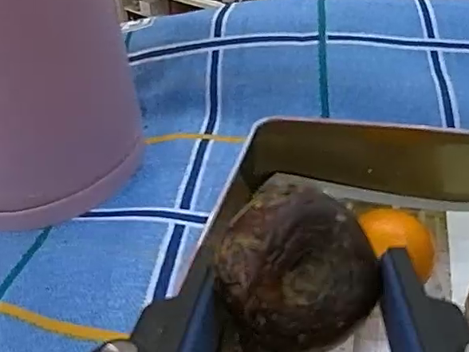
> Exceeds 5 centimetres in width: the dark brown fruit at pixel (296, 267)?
No.
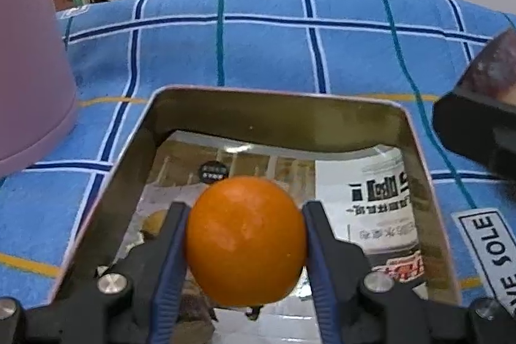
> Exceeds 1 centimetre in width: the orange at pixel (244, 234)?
Yes.
